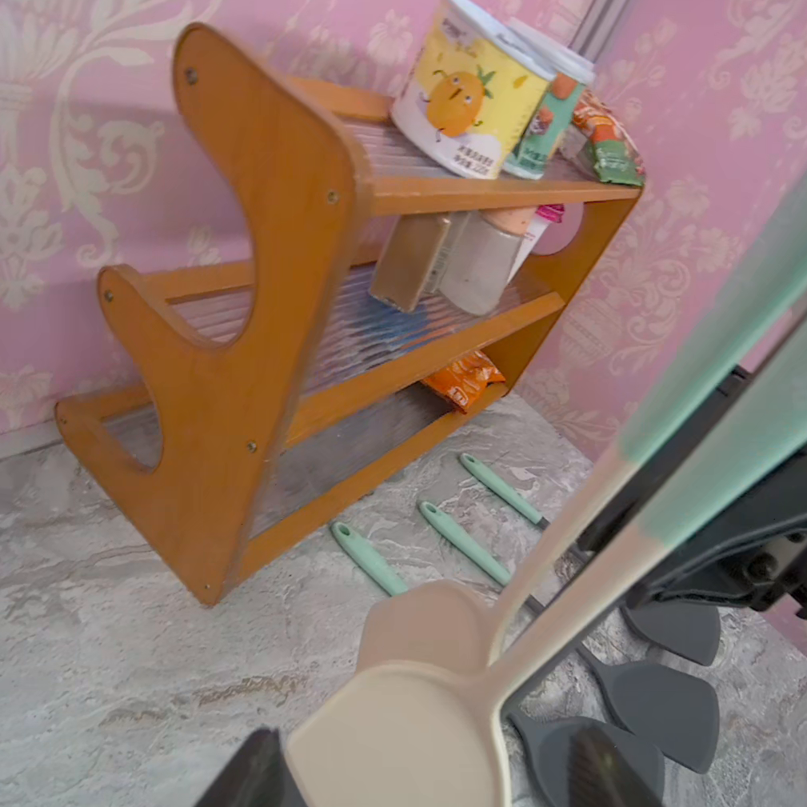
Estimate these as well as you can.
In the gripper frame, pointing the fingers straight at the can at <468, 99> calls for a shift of 2.2 cm to the right and 11.3 cm up.
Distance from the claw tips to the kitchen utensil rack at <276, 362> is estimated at 19.7 cm.
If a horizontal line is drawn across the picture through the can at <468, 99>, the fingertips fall below it.
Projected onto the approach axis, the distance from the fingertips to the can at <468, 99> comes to 27.3 cm.
